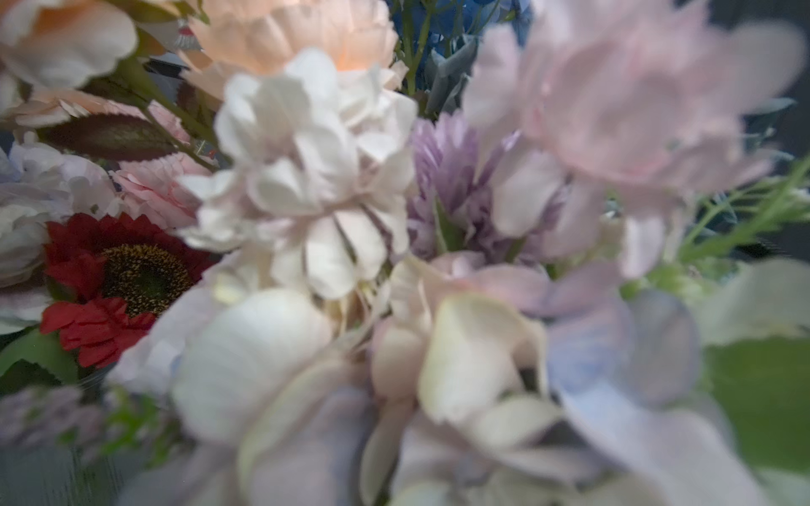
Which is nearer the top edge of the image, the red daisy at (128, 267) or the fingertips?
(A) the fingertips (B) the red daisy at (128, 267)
(B)
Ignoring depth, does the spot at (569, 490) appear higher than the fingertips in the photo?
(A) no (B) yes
(A)
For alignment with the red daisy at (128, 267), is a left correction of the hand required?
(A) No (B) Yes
(B)
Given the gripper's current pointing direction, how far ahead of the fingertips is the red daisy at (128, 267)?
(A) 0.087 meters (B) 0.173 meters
(A)
